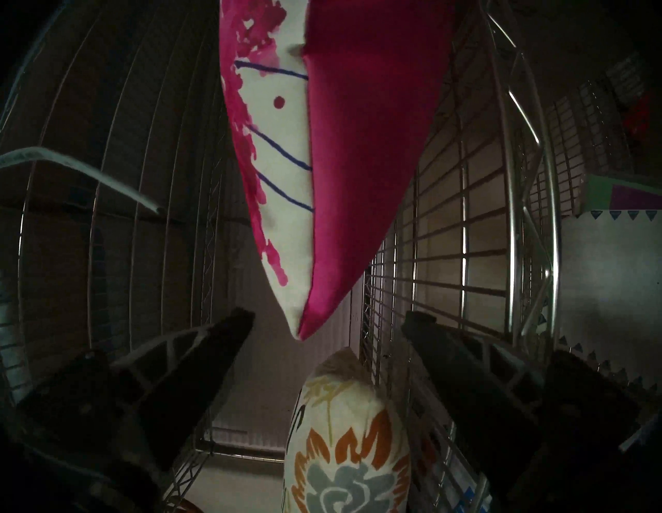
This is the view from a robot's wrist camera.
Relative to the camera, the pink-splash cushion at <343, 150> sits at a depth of eleven centimetres.
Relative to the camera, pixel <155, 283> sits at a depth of thirty-eight centimetres.
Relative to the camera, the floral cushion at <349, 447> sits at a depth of thirteen centimetres.
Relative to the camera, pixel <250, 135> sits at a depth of twelve centimetres.
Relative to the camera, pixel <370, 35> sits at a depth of ten centimetres.
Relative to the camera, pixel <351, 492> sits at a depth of thirteen centimetres.
